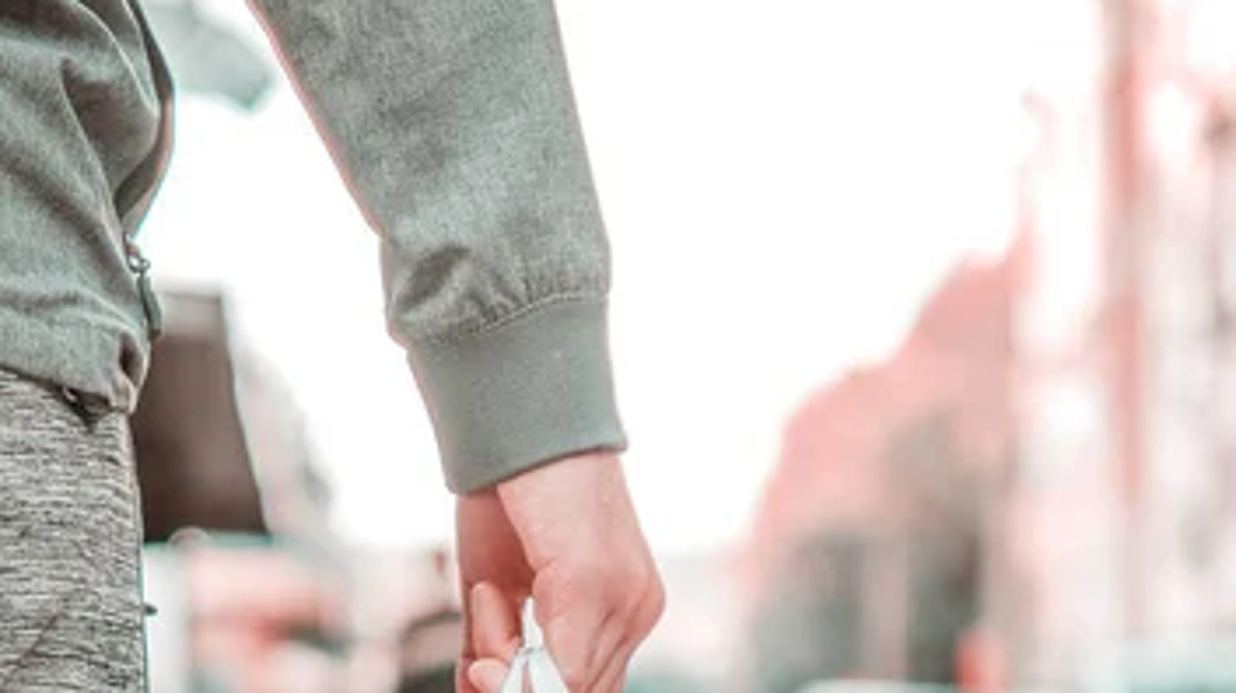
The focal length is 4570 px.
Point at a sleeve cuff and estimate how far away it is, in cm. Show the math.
Location: (519, 393)
Edge pixels: (435, 432), (607, 351)
Apparent size = sqrt((607 - 435)^2 + (432 - 351)^2) = 190 px
Real size: about 8.1 cm
Depth = focal length * real size / apparent size = 4570 * 8.1 / 190 = 194.8 cm
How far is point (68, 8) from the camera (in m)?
1.87
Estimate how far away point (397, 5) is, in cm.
191.9
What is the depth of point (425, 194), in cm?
193.3
